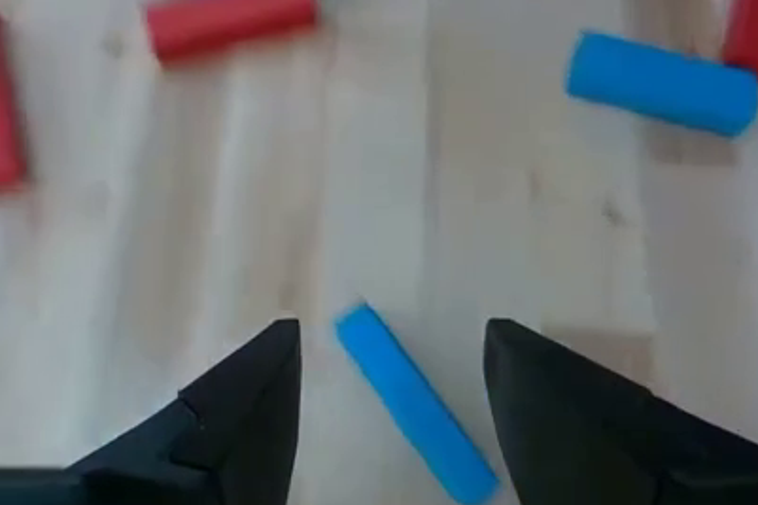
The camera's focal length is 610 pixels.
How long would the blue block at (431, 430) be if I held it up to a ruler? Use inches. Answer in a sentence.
From one end to the other, the blue block at (431, 430) is roughly 3.0in.
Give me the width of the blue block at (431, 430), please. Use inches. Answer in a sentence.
The width across the blue block at (431, 430) works out to 0.7in.
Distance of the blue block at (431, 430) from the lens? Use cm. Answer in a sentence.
From the viewpoint of this photo, the blue block at (431, 430) is 20.5cm away.
